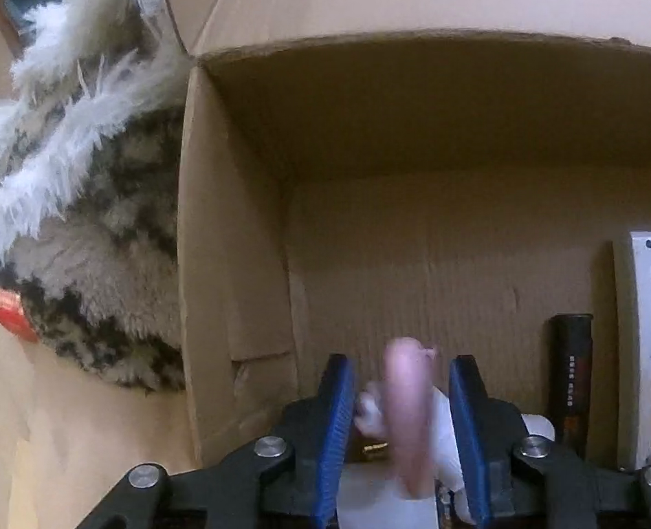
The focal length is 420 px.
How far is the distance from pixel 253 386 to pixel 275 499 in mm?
63

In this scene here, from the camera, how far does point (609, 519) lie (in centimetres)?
5.3

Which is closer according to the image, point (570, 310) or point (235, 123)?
point (235, 123)

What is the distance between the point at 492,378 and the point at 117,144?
19.2cm

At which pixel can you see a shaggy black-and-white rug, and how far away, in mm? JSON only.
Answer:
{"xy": [83, 228], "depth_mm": 172}

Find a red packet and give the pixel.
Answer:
(11, 314)

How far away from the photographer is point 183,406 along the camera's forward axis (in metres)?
0.207

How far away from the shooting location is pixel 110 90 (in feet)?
0.518

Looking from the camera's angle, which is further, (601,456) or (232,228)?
(601,456)

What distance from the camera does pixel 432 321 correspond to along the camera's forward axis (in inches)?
7.21

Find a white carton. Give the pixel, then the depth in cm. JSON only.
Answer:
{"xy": [385, 527], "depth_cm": 14.8}

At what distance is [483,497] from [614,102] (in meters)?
0.137

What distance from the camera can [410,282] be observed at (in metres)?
0.187

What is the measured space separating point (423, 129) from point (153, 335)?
0.471ft

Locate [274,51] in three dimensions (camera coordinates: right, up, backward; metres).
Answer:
(-0.015, 0.055, -0.101)

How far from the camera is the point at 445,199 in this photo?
0.190 metres

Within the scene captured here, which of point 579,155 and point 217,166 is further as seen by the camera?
point 579,155

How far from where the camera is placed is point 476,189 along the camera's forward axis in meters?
0.189

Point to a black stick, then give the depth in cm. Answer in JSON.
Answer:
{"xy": [575, 379], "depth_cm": 16.0}

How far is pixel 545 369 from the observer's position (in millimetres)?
171

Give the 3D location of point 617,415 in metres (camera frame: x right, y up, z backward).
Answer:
(0.138, -0.076, -0.160)

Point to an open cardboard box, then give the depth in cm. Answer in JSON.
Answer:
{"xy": [241, 234], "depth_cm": 13.5}
